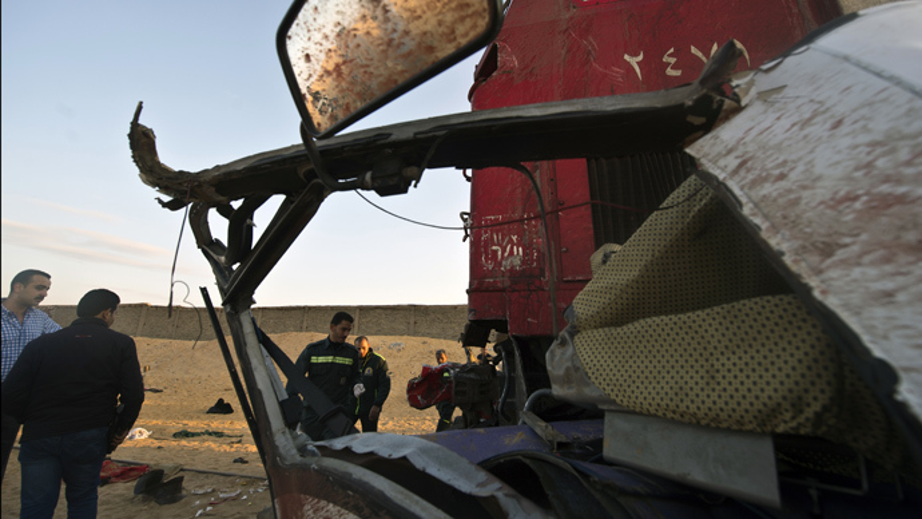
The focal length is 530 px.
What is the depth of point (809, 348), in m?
1.33
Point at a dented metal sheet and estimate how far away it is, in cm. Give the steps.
Position in the image: (440, 468)
Edge pixels: (314, 444), (544, 514)
Apparent size = √((544 - 314)² + (514 - 444)²) = 240 px
Real size ≈ 74.8 cm
Distance = focal length × real size / apparent size = 530 × 74.8 / 240 = 165.2 cm
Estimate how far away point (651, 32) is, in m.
3.35
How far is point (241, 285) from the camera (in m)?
2.21
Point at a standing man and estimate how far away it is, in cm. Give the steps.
Position in the image: (329, 375)
Edge pixels: (316, 440), (342, 312)
Apparent size = √((342 - 316)² + (440 - 312)²) = 131 px
Real size ≈ 109.8 cm
Distance = focal length × real size / apparent size = 530 × 109.8 / 131 = 444.2 cm
